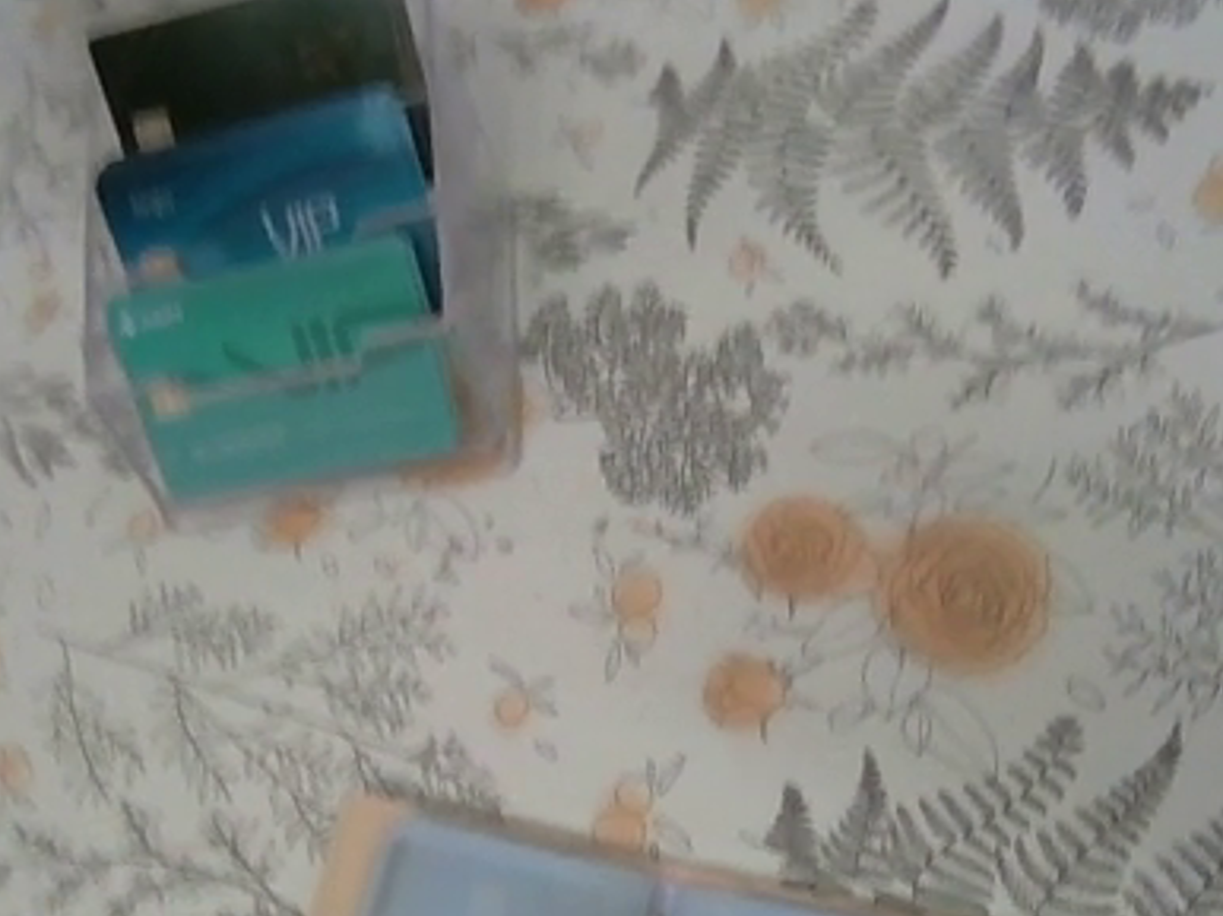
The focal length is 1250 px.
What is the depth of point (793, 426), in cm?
32.5
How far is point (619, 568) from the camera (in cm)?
32.1
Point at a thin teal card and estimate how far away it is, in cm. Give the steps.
Position in the image: (286, 372)
Opposite edges: (260, 266), (308, 480)
Size in pixels = √((308 − 260)² + (480 − 266)²) = 219 px
Real size ≈ 5.8 cm
Distance from the camera = focal length × real size / size in pixels = 1250 × 5.8 / 219 = 33.1 cm
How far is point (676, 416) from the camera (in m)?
0.34
